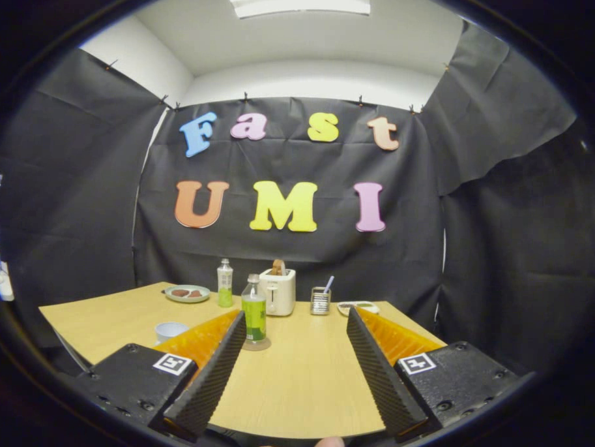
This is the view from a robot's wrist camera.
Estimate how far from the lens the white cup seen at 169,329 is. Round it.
Depth: 32 centimetres.

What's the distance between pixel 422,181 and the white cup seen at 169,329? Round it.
They're about 127 centimetres apart.

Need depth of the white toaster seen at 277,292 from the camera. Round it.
About 68 centimetres from the camera.

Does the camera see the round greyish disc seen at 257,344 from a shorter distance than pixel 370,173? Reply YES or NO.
YES

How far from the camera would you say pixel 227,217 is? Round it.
About 105 centimetres from the camera.

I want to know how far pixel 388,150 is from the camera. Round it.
107 centimetres from the camera.

